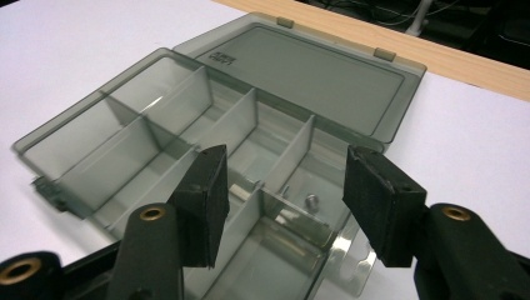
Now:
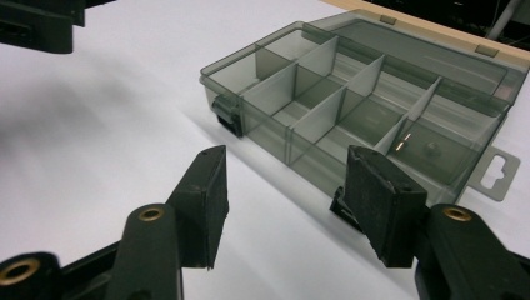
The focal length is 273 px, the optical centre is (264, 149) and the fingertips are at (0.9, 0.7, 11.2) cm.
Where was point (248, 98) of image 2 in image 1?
[70, 180]
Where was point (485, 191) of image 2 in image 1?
[344, 284]
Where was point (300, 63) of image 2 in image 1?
[150, 114]
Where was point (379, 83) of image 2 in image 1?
[262, 113]
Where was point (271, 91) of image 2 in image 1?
[114, 158]
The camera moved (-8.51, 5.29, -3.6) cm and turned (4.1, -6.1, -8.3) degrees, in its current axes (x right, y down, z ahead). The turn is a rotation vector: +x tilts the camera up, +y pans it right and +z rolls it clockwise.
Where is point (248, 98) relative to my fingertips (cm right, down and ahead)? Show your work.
Same point in image 1: (70, 180)
Lens distortion: small
Without the rotation = (70, 180) rotated by (-4.1, 6.1, 8.3) degrees = (106, 172)
Parallax in x = 106 - 248 = -142 px
Pixels from centre = 106 - 264 = -158 px
Depth = (focal length * move right - pixels from centre * move ahead) / parallax = (273 * (-8.51) - (-158) * (-3.6)) / (-142) = (-2323.23 - 568.8) / (-142) = -2892.03 / (-142) = 20.4 cm
Right of the camera = (x - centre x) * depth / focal length = (248 - 264) * 20.4 / 273 = -1.2 cm
Down from the camera = (y - centre y) * depth / focal length = (98 - 149) * 20.4 / 273 = -3.8 cm
From the fingertips = (right, down, depth) - fingertips = (-1.2, -3.8, 20.4) - (0.9, 0.7, 11.2) = (-2.1, -4.5, 9.2) cm
Between the fingers? no
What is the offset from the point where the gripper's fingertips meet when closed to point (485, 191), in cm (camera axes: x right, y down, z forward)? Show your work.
Same point in image 1: (344, 284)
Lens distortion: small
Without the rotation = (344, 284) rotated by (-4.1, 6.1, 8.3) degrees = (357, 328)
Parallax in y = 328 - 191 = 137 px
Pixels from centre = 328 - 149 = 179 px
Depth = (focal length * move down - pixels from centre * move ahead) / parallax = (273 * 5.29 - 179 * (-3.6)) / 137 = (1444.17 - (-644.4)) / 137 = 2088.57 / 137 = 15.2 cm
Right of the camera ≈ 12.5 cm
Down from the camera ≈ 2.4 cm
From the fingertips = (right, down, depth) - fingertips = (12.5, 2.4, 15.2) - (0.9, 0.7, 11.2) = (11.6, 1.7, 4.0) cm
Between the fingers? no
